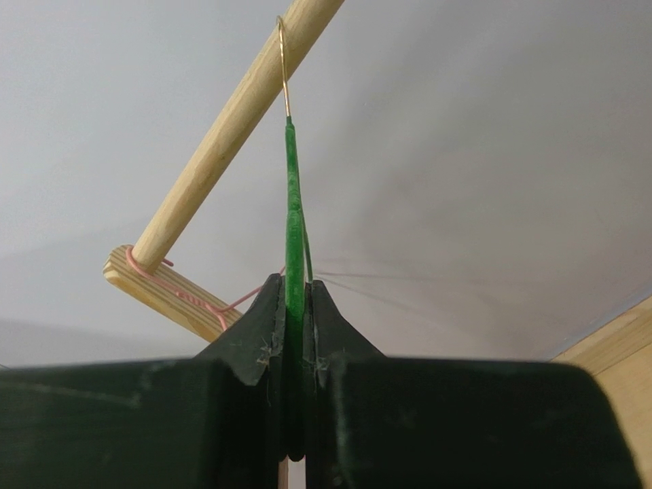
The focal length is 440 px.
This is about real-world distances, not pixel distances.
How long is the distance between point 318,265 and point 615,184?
0.383 m

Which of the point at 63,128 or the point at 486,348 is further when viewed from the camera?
the point at 486,348

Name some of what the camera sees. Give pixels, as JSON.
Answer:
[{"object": "green hanger", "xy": [291, 204]}]

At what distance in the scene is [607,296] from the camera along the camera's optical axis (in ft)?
2.039

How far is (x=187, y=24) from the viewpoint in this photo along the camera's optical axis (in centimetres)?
48.5

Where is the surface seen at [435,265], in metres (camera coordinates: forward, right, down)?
(0.615, 0.149, 0.029)

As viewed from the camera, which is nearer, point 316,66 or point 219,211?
point 316,66

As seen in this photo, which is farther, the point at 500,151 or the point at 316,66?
the point at 500,151

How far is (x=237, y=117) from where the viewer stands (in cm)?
32.4

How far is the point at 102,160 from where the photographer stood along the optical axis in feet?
1.862

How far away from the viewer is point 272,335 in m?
0.096

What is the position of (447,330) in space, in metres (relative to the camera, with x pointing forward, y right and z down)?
(0.667, 0.180, 0.129)

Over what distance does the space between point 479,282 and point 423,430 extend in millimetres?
629

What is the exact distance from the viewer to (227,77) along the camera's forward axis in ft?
1.677

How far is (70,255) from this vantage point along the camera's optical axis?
645mm

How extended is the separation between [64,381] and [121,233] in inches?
25.72

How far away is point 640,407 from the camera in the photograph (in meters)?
0.530

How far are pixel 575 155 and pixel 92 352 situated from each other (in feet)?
2.602
